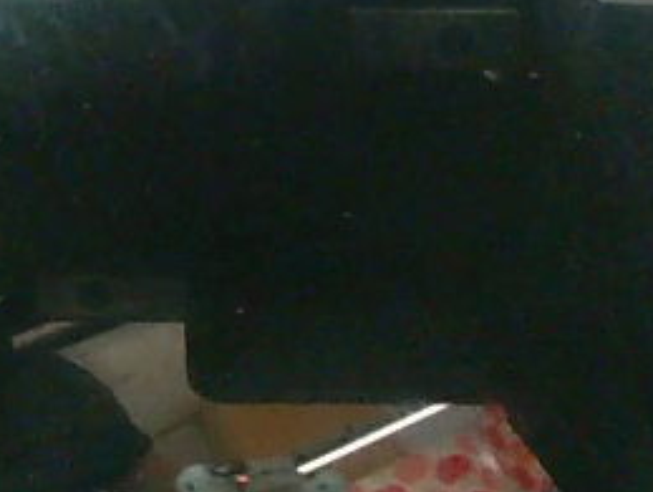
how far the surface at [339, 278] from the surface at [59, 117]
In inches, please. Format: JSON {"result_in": 1.0}
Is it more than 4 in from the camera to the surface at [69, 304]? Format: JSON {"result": false}
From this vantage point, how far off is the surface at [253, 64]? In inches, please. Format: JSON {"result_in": 2.8}
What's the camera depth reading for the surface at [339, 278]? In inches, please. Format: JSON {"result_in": 3.1}
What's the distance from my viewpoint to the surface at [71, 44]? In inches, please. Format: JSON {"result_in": 2.6}
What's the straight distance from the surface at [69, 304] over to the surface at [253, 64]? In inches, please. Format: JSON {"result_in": 0.9}
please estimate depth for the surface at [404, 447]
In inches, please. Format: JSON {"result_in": 3.4}
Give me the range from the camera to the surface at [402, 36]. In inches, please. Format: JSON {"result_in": 2.8}
